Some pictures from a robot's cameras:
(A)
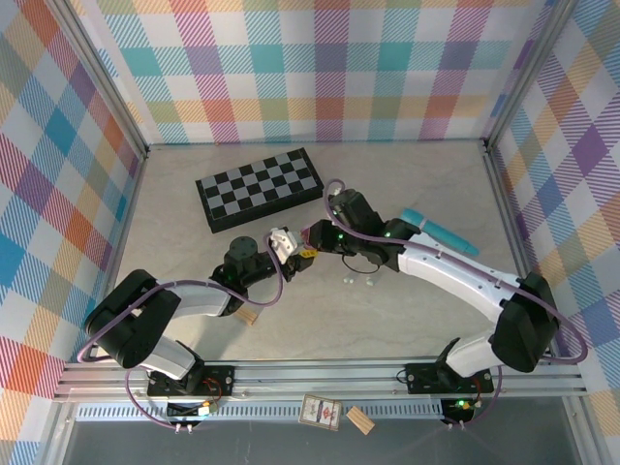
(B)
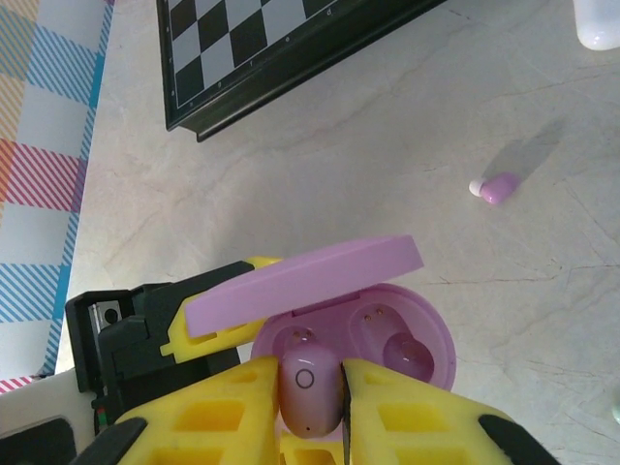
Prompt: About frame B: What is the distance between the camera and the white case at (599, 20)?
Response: roughly 20.8 cm

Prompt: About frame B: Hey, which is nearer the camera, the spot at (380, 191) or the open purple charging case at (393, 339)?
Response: the open purple charging case at (393, 339)

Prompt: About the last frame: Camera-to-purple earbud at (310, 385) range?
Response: roughly 8.2 cm

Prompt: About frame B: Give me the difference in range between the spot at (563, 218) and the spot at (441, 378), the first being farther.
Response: roughly 12.6 cm

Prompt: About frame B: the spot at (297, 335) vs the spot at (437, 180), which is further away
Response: the spot at (437, 180)

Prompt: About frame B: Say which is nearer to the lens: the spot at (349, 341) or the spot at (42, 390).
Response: the spot at (349, 341)

